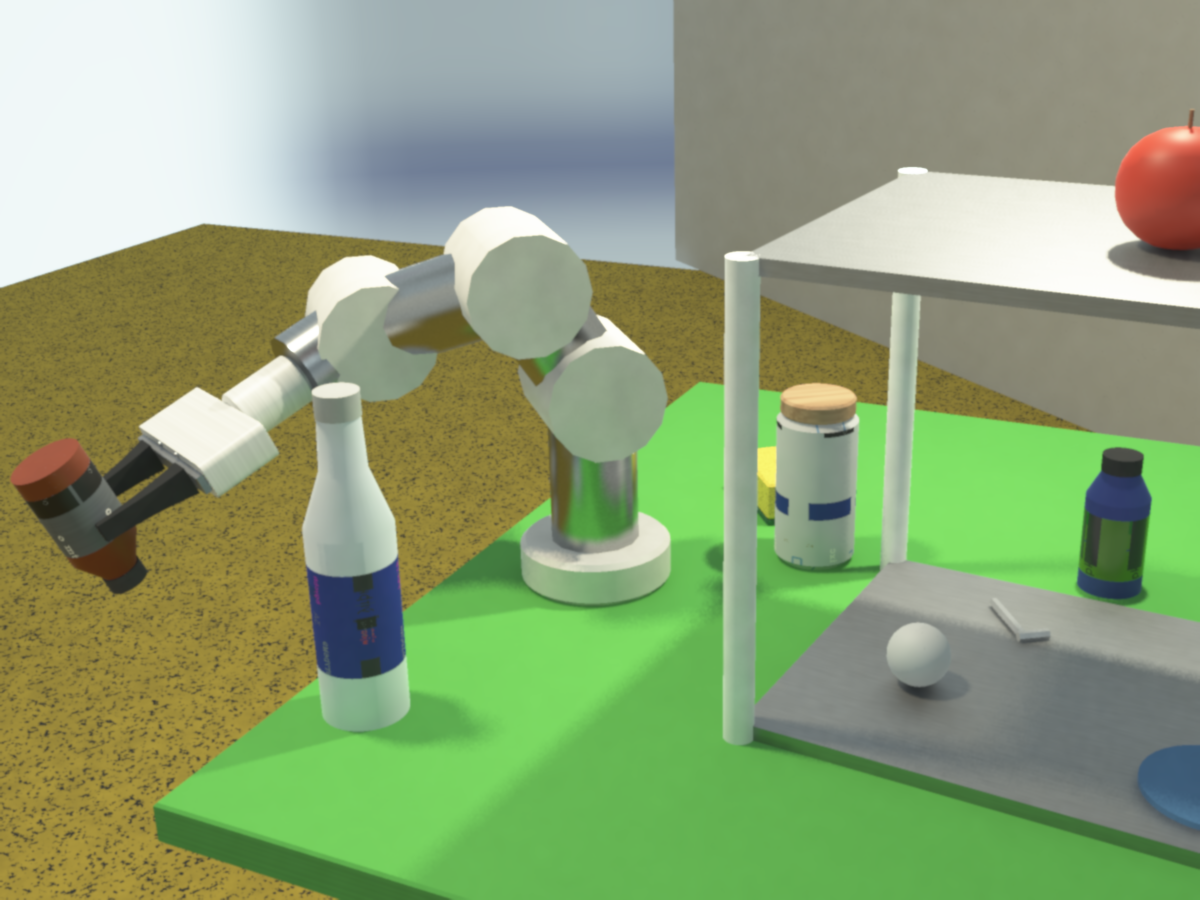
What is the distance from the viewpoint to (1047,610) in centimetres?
110.3

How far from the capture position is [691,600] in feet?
3.796

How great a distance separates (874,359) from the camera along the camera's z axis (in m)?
4.693

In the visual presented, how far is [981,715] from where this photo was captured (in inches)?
38.19

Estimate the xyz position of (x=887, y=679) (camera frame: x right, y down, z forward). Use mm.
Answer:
(197, 157, 1016)

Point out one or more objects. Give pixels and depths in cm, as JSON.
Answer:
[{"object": "jar", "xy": [816, 476], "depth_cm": 116.5}]

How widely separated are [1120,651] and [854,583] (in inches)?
8.45

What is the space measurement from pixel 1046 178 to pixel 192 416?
3362 mm

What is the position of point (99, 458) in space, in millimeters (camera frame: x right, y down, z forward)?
(-1371, 23, 4062)

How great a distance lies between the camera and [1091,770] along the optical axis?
0.908m

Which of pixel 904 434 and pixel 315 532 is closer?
pixel 315 532

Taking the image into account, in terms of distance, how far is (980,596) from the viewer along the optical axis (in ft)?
3.698

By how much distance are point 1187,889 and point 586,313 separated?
21.29 inches

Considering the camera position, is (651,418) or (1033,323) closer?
(651,418)

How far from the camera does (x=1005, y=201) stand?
38.41 inches

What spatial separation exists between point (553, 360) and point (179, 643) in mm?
2185

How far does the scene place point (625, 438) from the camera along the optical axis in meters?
1.115

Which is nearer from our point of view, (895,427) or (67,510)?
(67,510)
